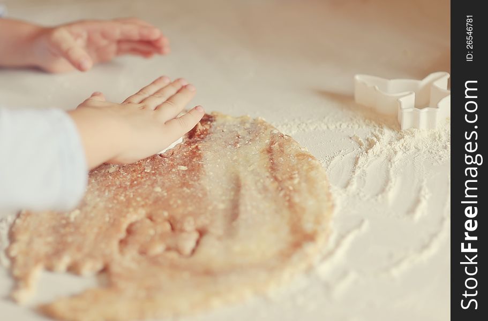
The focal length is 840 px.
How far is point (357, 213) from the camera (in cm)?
51.8
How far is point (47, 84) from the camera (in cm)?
66.7
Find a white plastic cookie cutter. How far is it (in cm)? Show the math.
Position in the image: (406, 98)
Edge pixels: (354, 90), (449, 105)
Span in the image = sqrt((449 - 354)^2 + (105 - 90)^2) = 96 px
Actual span ≈ 7.0 cm
Depth = focal length * actual span / span in the image = 840 * 7.0 / 96 = 61.2 cm
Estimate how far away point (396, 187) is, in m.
0.535
